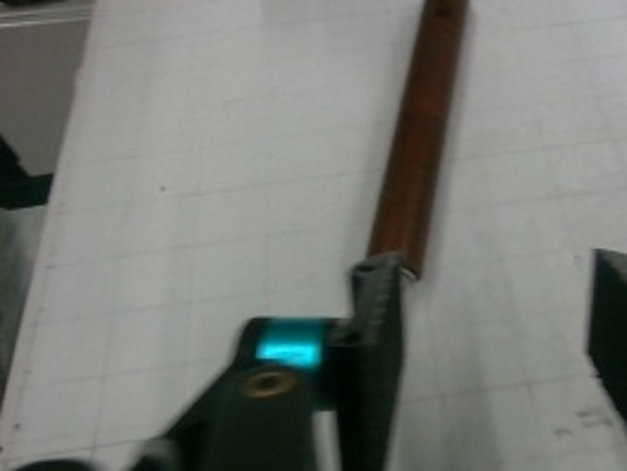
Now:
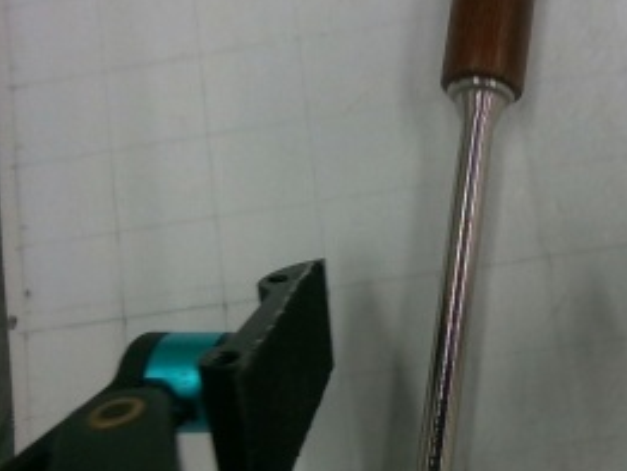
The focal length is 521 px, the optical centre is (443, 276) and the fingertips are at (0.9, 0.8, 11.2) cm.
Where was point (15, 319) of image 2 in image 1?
[0, 448]
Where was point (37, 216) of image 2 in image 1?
[42, 363]
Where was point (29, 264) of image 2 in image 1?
[25, 403]
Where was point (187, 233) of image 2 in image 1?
[161, 377]
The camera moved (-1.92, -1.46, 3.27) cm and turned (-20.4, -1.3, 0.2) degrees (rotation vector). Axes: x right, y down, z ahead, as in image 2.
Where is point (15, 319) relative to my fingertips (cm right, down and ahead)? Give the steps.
Same point in image 1: (0, 448)
Lens distortion: small
With the camera's turn undone = (0, 448) rotated by (20.4, 1.3, -0.2) degrees = (41, 257)
Disparity in y = 257 - 319 = -62 px
Pixels from centre = 257 - 276 = -19 px
Depth = (focal length * move down - pixels from centre * move ahead) / disparity = (521 * (-1.46) - (-19) * 3.27) / (-62) = (-760.66 - (-62.13)) / (-62) = -698.53 / (-62) = 11.3 cm
Right of the camera = (x - centre x) * depth / focal length = (15 - 443) * 11.3 / 521 = -9.3 cm
Down from the camera = (y - centre y) * depth / focal length = (319 - 276) * 11.3 / 521 = 0.9 cm
Offset = (right, down, depth) - fingertips = (-9.3, 0.9, 11.3) - (0.9, 0.8, 11.2) = (-10.2, 0.1, 0.1) cm
Between the fingers? no
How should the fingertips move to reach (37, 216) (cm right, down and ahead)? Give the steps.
Same point in image 1: (42, 363)
Lens distortion: small
With the camera's turn undone = (42, 363) rotated by (20.4, 1.3, -0.2) degrees = (59, 177)
Disparity in y = 177 - 216 = -39 px
Pixels from centre = 177 - 276 = -99 px
Depth = (focal length * move down - pixels from centre * move ahead) / disparity = (521 * (-1.46) - (-99) * 3.27) / (-39) = (-760.66 - (-323.73)) / (-39) = -436.93 / (-39) = 11.2 cm
Right of the camera = (x - centre x) * depth / focal length = (37 - 443) * 11.2 / 521 = -8.7 cm
Down from the camera = (y - centre y) * depth / focal length = (216 - 276) * 11.2 / 521 = -1.3 cm
Offset = (right, down, depth) - fingertips = (-8.7, -1.3, 11.2) - (0.9, 0.8, 11.2) = (-9.6, -2.1, 0.0) cm
Between the fingers? no
